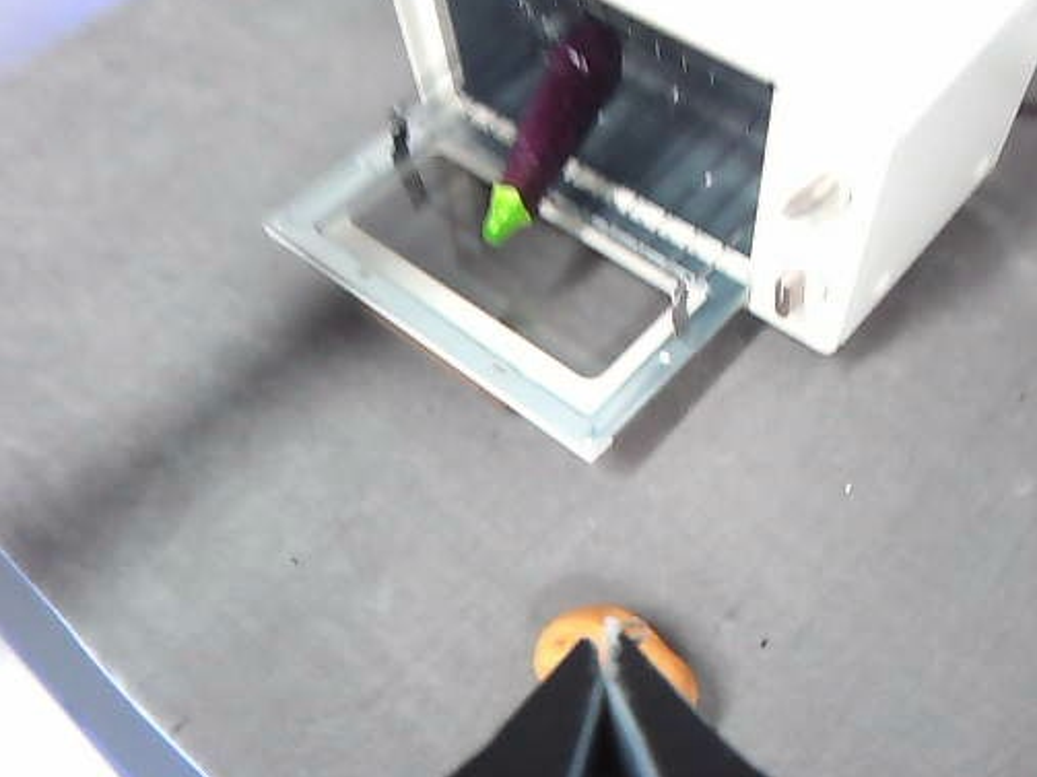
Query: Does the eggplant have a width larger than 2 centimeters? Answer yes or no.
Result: Yes.
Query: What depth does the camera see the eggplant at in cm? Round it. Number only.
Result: 58
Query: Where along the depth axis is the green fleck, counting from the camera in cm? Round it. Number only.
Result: 56
